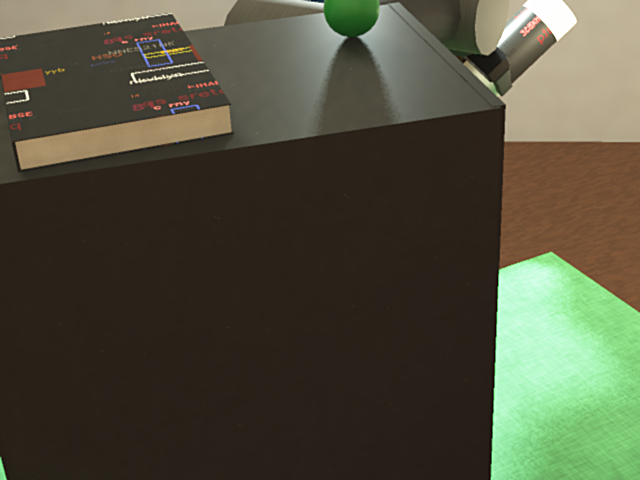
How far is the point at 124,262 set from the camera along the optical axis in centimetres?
82.5

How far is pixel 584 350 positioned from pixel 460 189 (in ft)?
2.267

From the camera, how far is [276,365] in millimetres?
909

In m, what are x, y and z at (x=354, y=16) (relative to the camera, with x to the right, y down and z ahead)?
(0.031, -0.204, 0.967)

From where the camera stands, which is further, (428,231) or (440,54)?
(440,54)

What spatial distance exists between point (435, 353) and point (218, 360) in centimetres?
19.6

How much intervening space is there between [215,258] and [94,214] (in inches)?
4.06

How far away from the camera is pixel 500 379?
143.4 cm

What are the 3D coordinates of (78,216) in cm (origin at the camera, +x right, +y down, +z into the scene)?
(-18.1, -1.8, 79.7)

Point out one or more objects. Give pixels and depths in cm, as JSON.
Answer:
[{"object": "book", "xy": [107, 91], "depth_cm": 84.6}]

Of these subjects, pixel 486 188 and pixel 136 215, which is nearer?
pixel 136 215

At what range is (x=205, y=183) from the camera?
809mm

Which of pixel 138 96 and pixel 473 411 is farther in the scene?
pixel 473 411

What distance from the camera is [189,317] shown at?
86.4cm

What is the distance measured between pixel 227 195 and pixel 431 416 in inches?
12.18

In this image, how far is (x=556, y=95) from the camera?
4072 mm

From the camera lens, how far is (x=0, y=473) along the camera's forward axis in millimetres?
1325

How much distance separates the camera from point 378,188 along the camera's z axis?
84.9 cm
